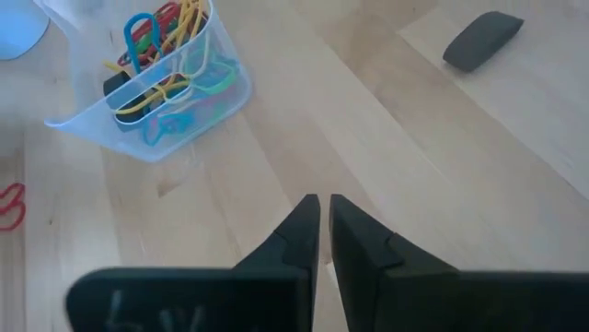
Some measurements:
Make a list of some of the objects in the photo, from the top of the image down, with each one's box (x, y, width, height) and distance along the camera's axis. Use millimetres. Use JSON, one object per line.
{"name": "clear plastic container", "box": [36, 0, 215, 162], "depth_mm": 233}
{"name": "black plastic part", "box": [443, 11, 81, 62], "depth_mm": 197}
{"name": "black plastic part", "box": [103, 72, 42, 51], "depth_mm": 271}
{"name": "red scissors", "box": [0, 183, 26, 48], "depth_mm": 306}

